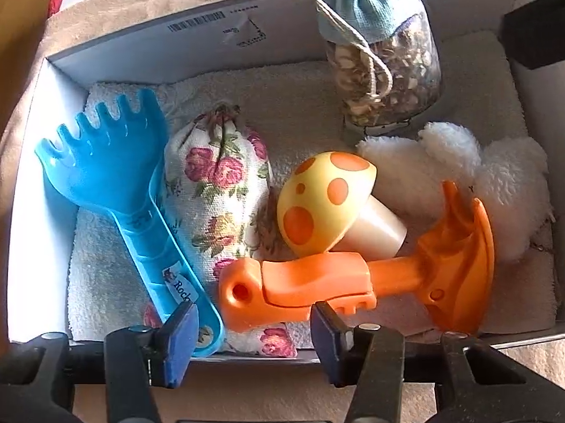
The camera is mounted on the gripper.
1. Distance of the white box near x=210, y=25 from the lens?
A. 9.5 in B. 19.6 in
A
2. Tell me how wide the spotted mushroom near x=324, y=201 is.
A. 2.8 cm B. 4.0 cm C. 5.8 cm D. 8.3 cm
C
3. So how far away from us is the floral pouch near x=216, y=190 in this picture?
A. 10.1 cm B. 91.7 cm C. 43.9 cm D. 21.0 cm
D
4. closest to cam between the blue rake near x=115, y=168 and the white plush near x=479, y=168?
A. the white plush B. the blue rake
A
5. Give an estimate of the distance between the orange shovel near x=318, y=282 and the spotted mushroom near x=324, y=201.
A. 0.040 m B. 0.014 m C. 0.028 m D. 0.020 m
A
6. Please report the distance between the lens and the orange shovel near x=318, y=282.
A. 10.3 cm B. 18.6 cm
B
